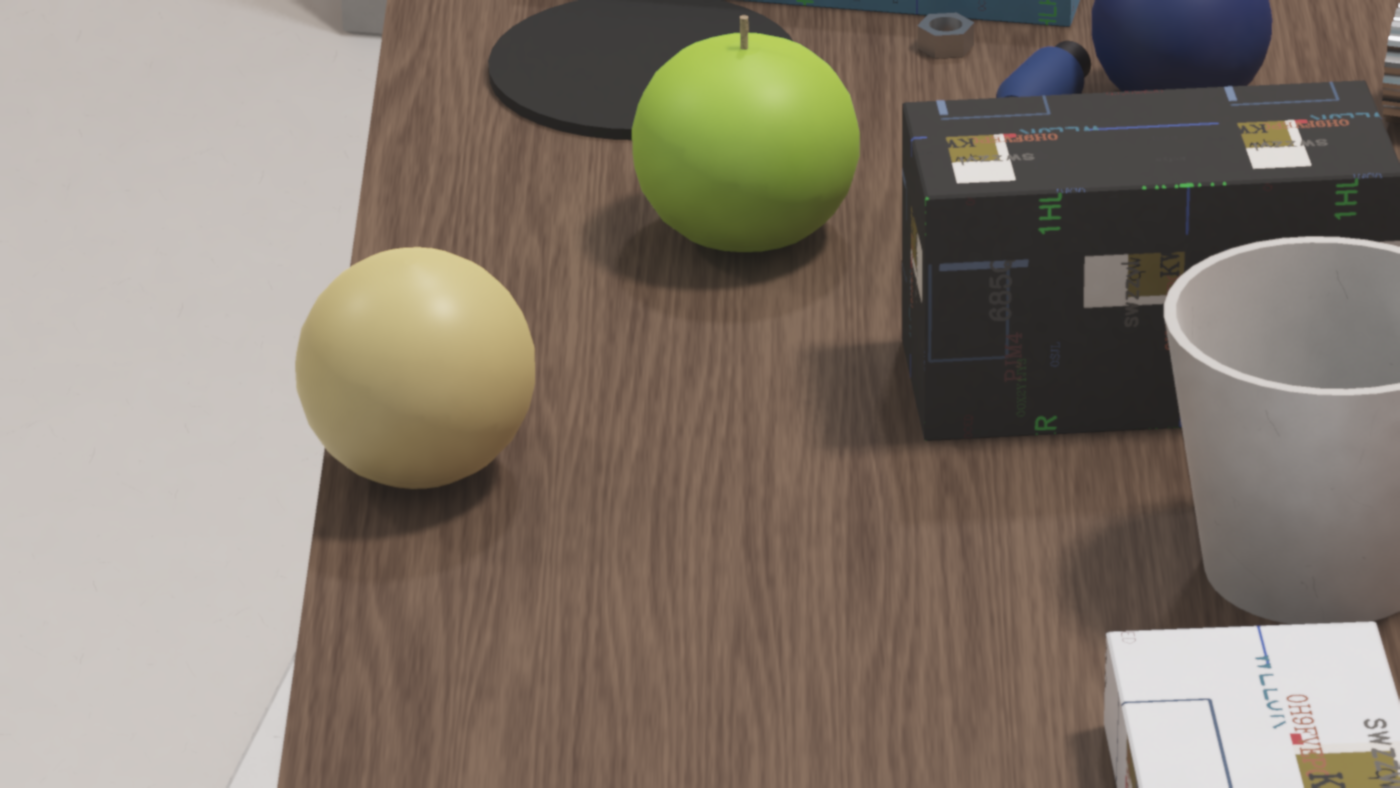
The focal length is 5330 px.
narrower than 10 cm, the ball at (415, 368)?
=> yep
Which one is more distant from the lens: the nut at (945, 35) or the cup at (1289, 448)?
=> nut
